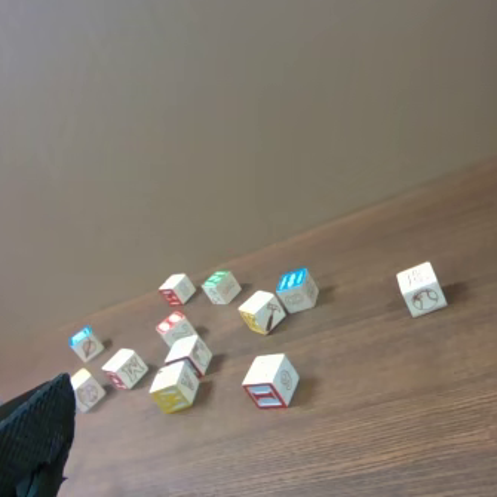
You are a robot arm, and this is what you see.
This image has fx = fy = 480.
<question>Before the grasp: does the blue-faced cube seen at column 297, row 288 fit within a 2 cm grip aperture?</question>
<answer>nope</answer>
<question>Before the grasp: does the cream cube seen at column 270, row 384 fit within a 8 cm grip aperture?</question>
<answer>yep</answer>
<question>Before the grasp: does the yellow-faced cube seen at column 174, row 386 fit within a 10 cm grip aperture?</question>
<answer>yep</answer>
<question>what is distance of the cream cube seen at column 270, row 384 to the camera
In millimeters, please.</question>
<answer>Depth: 365 mm.</answer>
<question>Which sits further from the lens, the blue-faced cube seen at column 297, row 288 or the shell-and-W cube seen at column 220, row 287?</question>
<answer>The shell-and-W cube is further.</answer>
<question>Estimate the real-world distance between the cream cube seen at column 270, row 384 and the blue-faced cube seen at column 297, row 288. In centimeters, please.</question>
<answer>12.5 cm</answer>
